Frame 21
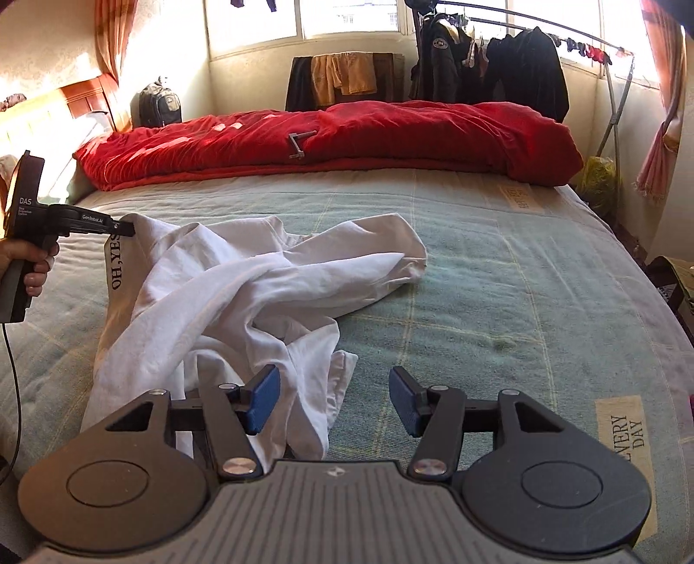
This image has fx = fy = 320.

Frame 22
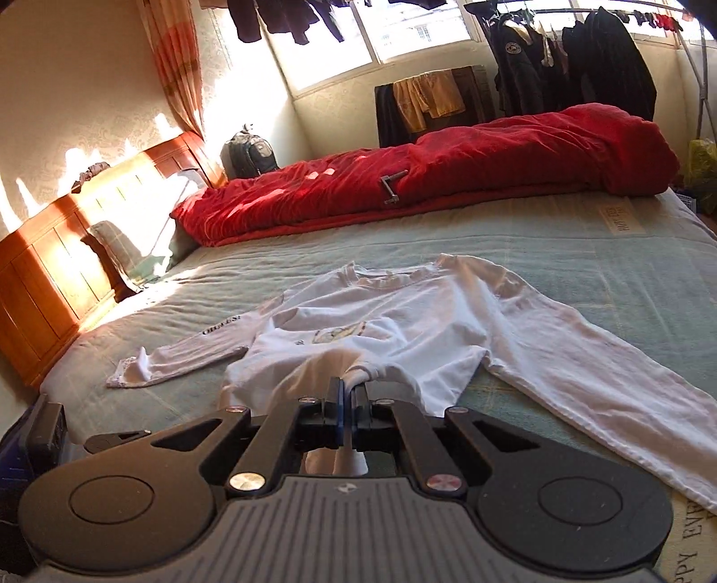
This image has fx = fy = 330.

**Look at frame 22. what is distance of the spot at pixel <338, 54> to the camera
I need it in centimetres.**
204.6

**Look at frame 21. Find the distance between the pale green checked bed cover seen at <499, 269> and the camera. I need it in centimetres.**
41.1

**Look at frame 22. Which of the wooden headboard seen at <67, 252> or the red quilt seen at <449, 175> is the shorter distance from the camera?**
red quilt

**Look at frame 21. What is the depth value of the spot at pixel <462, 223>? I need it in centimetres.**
51.5

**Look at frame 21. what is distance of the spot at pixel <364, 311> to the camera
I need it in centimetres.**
35.2

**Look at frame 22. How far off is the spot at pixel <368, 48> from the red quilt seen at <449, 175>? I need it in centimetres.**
201.3

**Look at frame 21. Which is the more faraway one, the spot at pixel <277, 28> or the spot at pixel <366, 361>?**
spot at pixel <277, 28>

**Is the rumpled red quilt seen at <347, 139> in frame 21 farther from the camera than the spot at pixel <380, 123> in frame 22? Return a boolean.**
False

